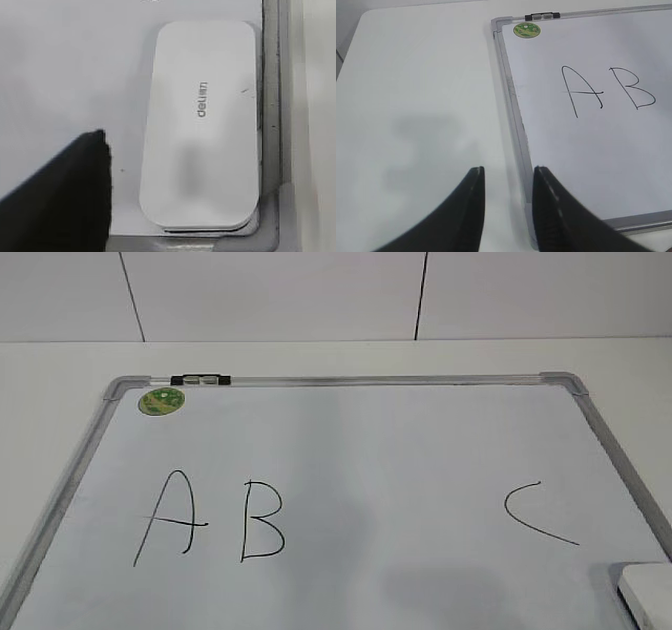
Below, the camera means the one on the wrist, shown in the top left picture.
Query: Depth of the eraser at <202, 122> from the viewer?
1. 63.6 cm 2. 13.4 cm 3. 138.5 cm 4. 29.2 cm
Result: 4.
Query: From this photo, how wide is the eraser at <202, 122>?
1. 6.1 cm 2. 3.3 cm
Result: 1.
